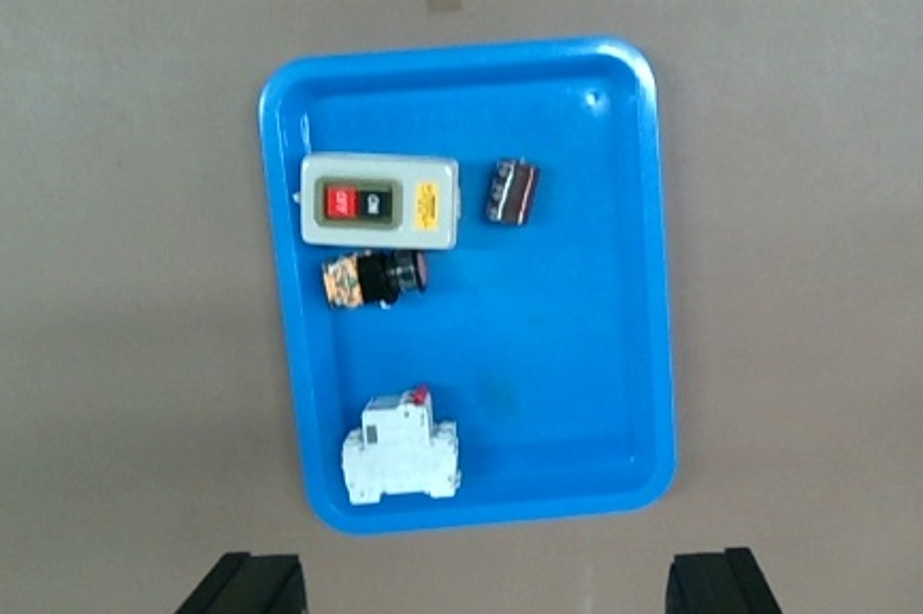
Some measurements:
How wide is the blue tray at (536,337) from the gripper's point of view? 10.4 inches
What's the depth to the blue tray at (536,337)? 23.7 inches
